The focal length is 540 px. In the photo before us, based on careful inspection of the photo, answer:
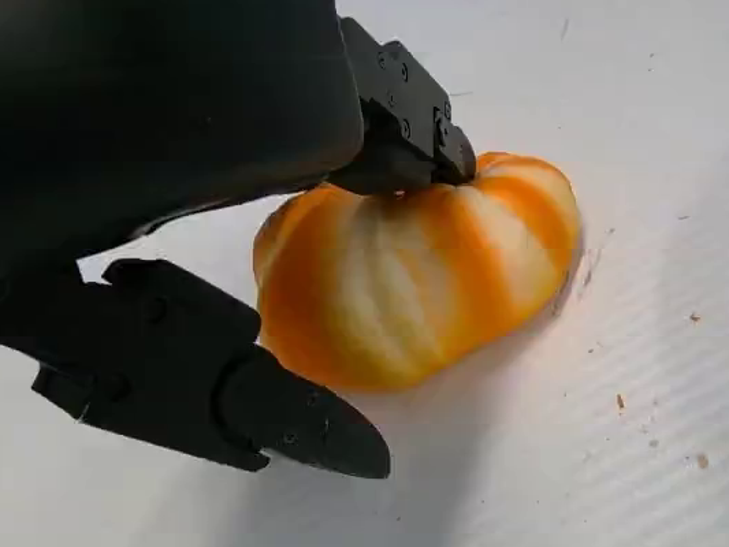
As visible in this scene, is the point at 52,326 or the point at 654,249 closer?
the point at 52,326

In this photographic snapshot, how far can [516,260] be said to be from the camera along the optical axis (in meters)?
0.16

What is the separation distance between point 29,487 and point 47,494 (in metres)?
0.01

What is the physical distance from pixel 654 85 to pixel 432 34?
15.7 cm

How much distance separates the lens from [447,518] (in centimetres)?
13.8

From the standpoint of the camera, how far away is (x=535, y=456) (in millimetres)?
140

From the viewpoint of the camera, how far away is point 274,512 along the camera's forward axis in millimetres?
161

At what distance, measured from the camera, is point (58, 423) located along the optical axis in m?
0.23

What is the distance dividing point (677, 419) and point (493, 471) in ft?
0.16

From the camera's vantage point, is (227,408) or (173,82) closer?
(173,82)

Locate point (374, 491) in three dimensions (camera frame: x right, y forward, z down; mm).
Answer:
(3, 152, 63)

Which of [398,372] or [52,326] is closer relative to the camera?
[52,326]

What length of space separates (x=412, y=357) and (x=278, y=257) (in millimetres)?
50

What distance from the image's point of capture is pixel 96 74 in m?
0.06

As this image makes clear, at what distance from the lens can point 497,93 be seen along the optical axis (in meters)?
0.27

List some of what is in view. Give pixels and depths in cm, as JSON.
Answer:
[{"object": "bread", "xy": [419, 286], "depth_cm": 15.3}]

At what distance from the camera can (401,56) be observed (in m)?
0.13

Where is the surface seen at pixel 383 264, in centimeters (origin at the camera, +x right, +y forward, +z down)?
(0.5, 15.3, -0.2)
